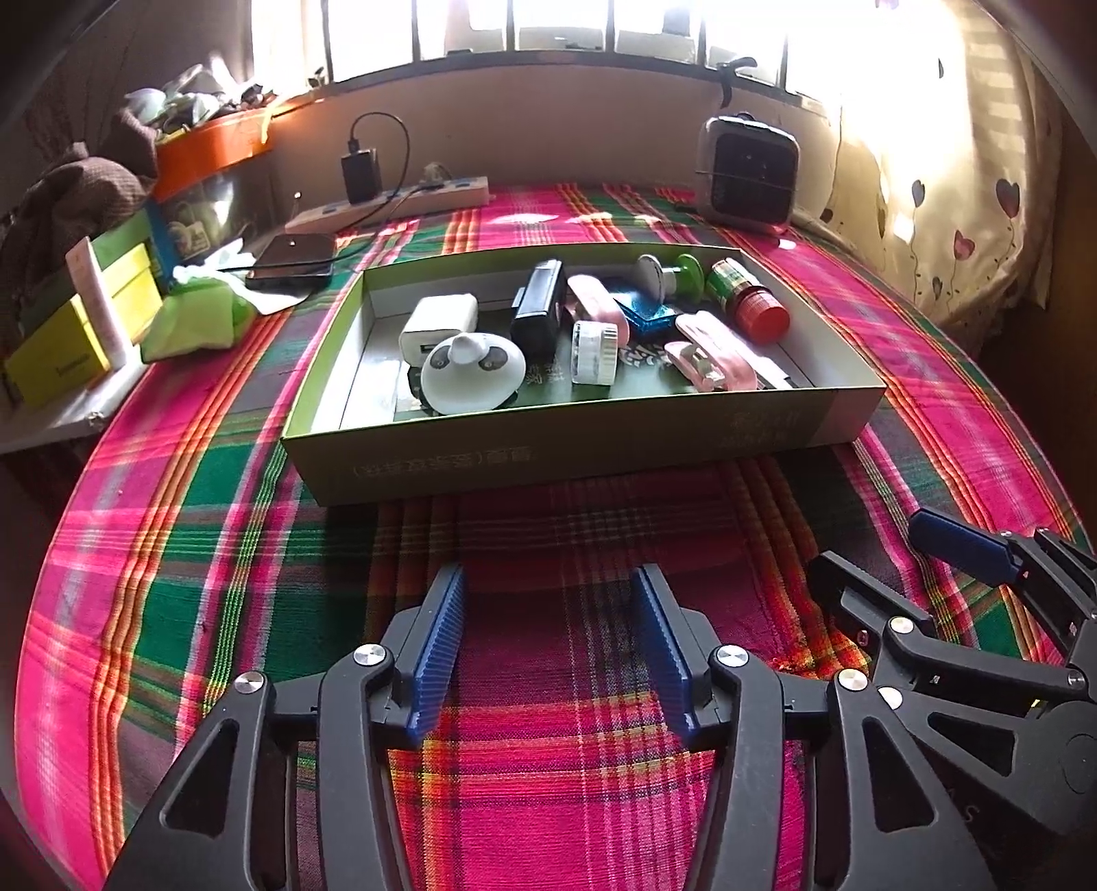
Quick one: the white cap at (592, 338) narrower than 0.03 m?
Yes
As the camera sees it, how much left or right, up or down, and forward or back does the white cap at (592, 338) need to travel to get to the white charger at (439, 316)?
Left 0.071 m / up 0.020 m / forward 0.024 m
